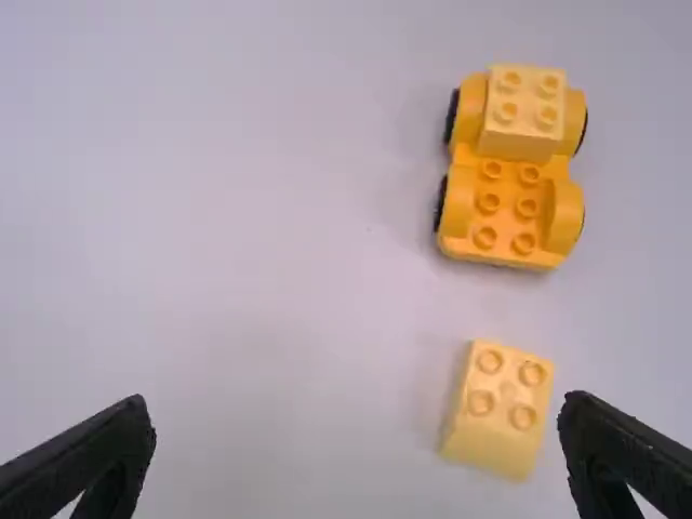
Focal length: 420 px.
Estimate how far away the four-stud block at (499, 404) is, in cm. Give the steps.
Physical size ≈ 4.6 cm
Opposite edges: (481, 468), (516, 349)
Apparent size = √((516 − 481)² + (468 − 349)²) = 124 px
Distance = focal length × physical size ÷ apparent size = 420 × 4.6 ÷ 124 = 15.6 cm
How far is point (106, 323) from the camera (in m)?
0.196
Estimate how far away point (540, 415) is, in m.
0.151
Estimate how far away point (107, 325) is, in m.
0.196
